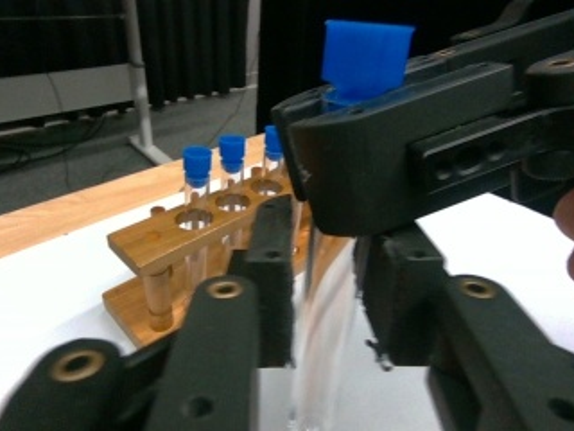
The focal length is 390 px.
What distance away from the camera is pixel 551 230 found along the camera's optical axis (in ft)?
1.34

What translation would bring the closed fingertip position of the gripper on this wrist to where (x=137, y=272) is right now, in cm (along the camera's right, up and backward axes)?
(-8.7, -2.1, -8.6)

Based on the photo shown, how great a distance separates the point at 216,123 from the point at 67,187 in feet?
2.97

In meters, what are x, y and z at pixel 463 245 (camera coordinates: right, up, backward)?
(0.172, -0.029, -0.377)

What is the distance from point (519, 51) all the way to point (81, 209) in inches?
16.47

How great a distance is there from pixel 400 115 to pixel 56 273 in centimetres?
31.7

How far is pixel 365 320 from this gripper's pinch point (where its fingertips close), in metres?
0.19

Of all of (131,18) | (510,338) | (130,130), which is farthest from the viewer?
(130,130)

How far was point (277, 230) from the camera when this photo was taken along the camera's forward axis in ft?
0.30

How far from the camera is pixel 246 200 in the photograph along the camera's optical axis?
0.845 feet

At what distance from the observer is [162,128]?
81.21 inches

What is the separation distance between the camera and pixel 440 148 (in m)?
0.06

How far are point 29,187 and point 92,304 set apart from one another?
1505 mm

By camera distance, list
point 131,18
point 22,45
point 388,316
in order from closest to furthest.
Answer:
point 388,316 < point 131,18 < point 22,45

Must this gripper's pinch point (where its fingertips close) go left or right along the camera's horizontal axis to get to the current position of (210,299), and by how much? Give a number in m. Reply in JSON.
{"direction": "left", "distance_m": 0.025}

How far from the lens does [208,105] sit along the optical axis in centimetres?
240.7

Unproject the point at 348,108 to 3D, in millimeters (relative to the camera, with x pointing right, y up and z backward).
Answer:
(11, 18, -67)

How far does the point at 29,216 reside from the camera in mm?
392

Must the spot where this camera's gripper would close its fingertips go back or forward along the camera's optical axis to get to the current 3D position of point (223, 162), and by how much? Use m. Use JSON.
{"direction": "forward", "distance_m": 0.123}

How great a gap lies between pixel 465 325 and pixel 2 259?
0.35 metres

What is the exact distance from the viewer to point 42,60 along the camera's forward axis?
5.568ft

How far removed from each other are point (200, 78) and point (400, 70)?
100.75 inches

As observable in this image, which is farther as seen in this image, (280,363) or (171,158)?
(171,158)

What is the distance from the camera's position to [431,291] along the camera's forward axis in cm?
8.2

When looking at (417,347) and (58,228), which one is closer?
(417,347)

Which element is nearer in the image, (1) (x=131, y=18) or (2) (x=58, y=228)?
(2) (x=58, y=228)

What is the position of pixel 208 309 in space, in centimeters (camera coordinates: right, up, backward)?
(-1.4, -1.7, -6.9)
